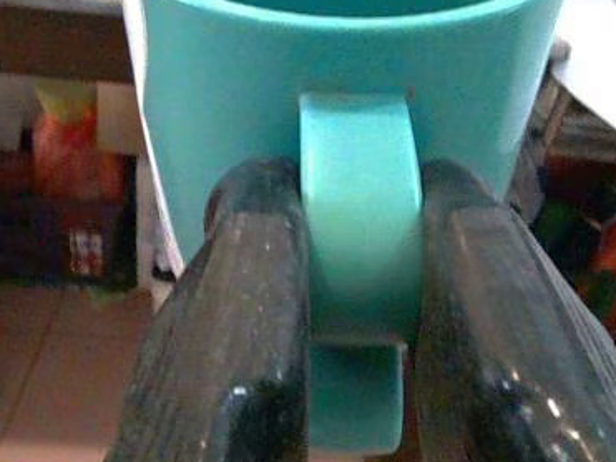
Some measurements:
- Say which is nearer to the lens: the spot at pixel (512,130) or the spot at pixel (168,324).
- the spot at pixel (168,324)
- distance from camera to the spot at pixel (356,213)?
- about 7.9 cm
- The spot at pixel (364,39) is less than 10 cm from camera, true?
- yes
